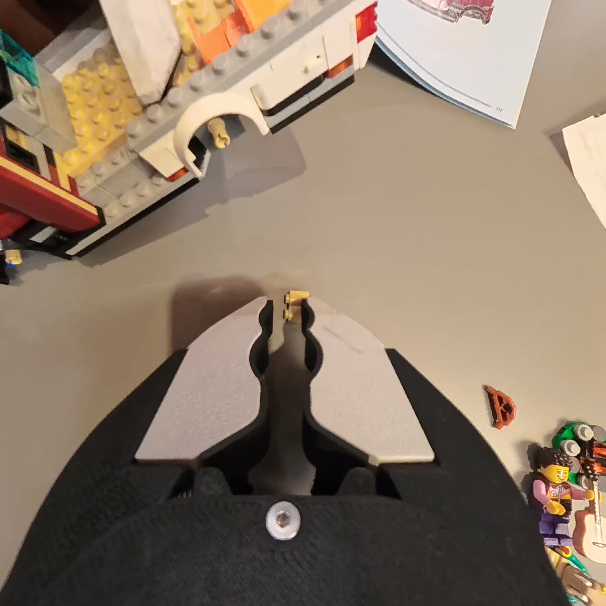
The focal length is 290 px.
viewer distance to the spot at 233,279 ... 15.3 centimeters.
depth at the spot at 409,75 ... 19.4 centimeters.
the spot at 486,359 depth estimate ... 16.1 centimeters.
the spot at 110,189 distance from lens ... 10.9 centimeters.
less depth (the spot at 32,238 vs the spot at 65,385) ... The spot at 32,238.
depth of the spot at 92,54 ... 11.1 centimeters.
